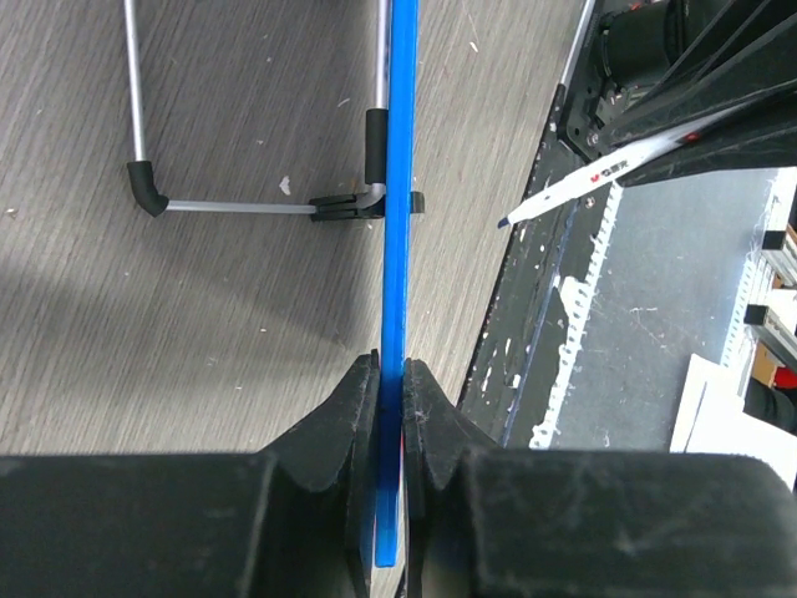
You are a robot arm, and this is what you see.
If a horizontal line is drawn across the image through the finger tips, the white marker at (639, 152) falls above it.
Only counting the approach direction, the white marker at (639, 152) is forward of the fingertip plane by 9 cm.
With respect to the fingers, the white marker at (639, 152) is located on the right.
